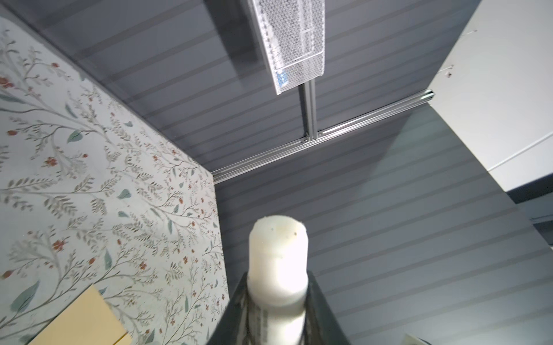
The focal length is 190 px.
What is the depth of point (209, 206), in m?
0.696
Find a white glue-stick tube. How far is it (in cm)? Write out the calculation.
Pixel: (277, 272)
Opposite edges: (247, 280), (308, 280)
Apparent size = 308 - 247 = 61 px
Actual size ≈ 2.3 cm
Distance = focal length · actual size / apparent size = 190 · 2.3 / 61 = 7.2 cm
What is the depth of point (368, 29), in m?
0.488
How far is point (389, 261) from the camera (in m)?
0.600
